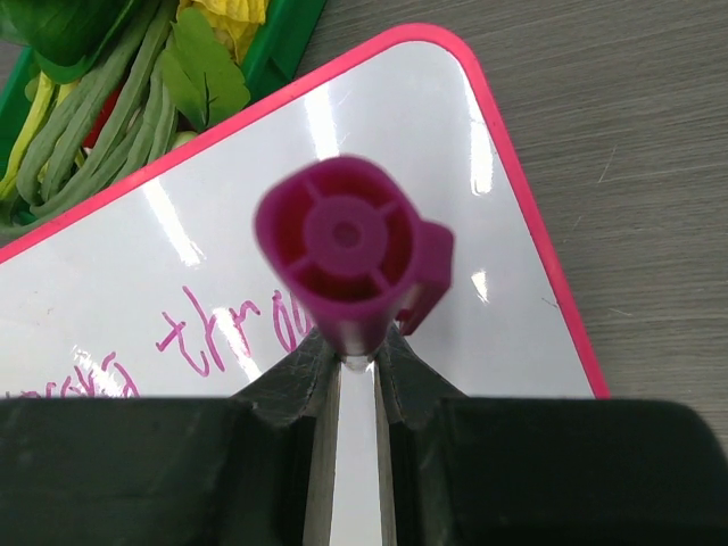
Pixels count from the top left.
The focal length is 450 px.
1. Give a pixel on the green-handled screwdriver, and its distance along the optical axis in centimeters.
This photo doesn't show any green-handled screwdriver.
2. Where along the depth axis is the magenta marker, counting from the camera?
Approximately 6.6 cm.
